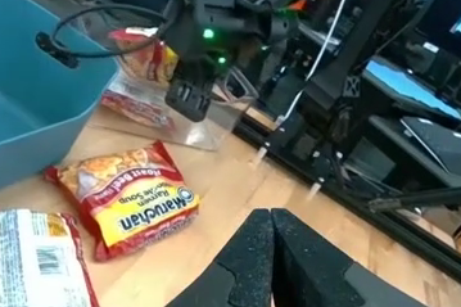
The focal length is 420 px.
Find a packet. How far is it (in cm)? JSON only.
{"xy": [126, 190], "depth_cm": 41.3}
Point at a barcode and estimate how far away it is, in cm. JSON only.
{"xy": [49, 254], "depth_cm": 30.7}
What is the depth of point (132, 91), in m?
0.537
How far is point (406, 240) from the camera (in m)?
0.699
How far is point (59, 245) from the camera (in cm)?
31.8
